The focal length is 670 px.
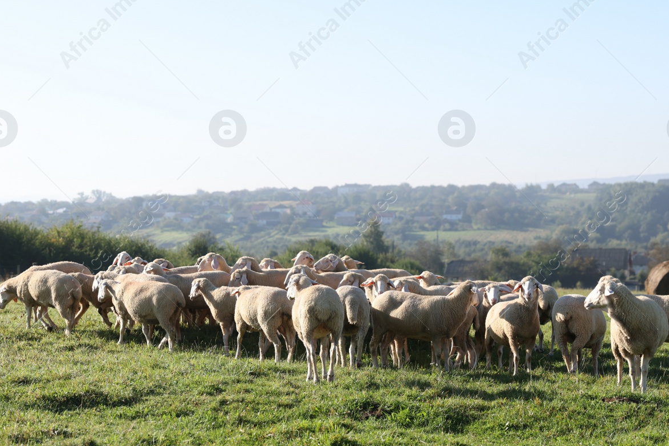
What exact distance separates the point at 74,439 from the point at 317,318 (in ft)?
16.6

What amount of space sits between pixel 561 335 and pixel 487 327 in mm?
1629

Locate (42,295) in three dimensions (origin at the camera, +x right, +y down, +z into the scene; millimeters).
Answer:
(-7139, 1787, 16340)

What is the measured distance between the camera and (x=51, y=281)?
16.2 meters

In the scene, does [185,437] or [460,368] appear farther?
[460,368]

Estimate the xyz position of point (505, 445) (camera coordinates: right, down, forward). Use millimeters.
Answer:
(2340, 3055, 9012)

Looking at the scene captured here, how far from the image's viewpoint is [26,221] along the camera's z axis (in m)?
51.5

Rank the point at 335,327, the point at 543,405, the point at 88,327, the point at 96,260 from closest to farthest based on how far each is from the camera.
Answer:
the point at 543,405 → the point at 335,327 → the point at 88,327 → the point at 96,260

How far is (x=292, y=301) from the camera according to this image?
14.1 m

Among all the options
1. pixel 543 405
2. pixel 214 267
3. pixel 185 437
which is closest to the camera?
pixel 185 437

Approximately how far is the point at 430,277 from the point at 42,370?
10608 mm

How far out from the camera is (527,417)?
10.0m

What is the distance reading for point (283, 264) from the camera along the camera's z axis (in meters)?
46.1

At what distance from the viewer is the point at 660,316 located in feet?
40.8

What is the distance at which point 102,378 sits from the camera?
37.1 feet

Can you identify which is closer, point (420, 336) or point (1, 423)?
point (1, 423)

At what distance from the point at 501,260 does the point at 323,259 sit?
57.3 metres

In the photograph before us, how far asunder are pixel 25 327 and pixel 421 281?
10.0 m

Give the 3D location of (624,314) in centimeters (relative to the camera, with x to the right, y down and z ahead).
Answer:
(533, 169, 1211)

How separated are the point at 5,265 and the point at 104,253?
248 inches

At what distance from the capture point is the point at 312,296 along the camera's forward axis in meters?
12.6

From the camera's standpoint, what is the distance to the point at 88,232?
48.7 m

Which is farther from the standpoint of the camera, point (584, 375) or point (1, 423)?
point (584, 375)
